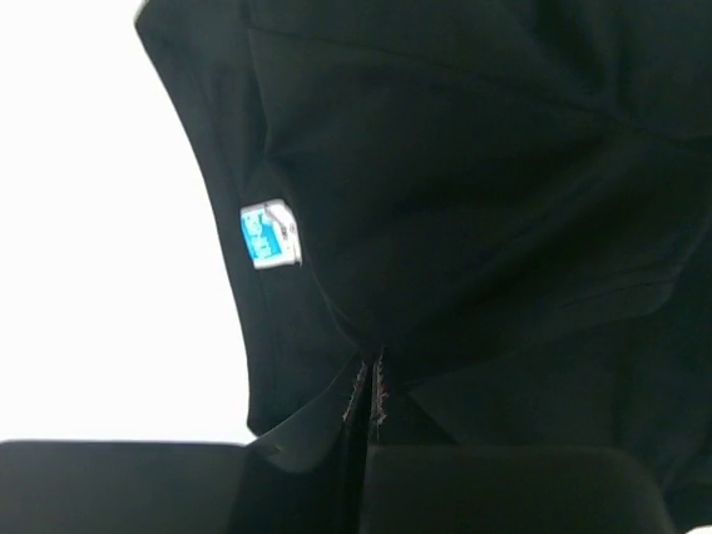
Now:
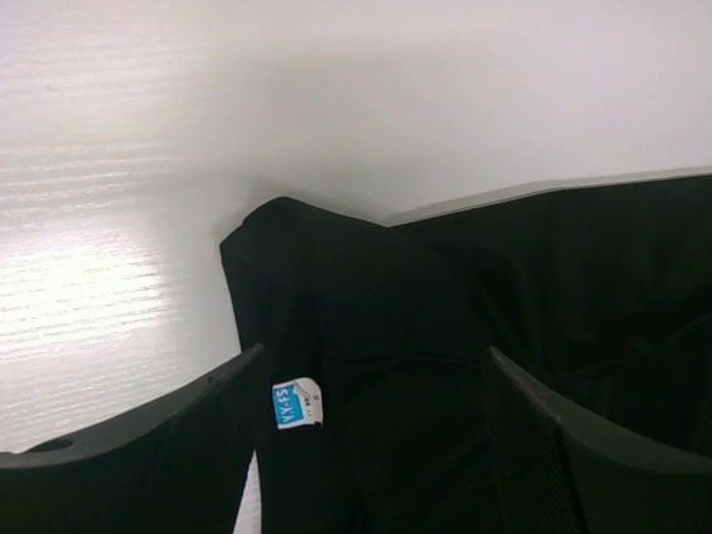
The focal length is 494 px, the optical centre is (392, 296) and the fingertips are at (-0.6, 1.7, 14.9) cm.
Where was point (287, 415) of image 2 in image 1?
[263, 251]
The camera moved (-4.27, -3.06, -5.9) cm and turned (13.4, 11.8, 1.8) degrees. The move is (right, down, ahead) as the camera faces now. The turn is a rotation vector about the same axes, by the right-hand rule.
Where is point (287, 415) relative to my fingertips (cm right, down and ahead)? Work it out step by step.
Match in image 1: (263, 251)
Lens distortion: small
Corrected for the turn = (263, 251) rotated by (-13.4, -11.8, -1.8) degrees = (145, 375)
Shift in x = 145 - 287 = -142 px
Pixels from centre = 145 - 392 = -247 px
Depth = (focal length · move right - pixels from centre · move ahead) / shift = (494 · (-4.27) - (-247) · (-5.9)) / (-142) = (-2109.38 - 1457.3) / (-142) = -3566.68 / (-142) = 25.1 cm
Right of the camera = (x - centre x) · depth / focal length = (287 - 392) · 25.1 / 494 = -5.3 cm
Down from the camera = (y - centre y) · depth / focal length = (415 - 296) · 25.1 / 494 = 6.0 cm
Offset = (right, down, depth) - fingertips = (-5.3, 6.0, 25.1) - (-0.6, 1.7, 14.9) = (-4.7, 4.3, 10.2) cm
Between the fingers? no
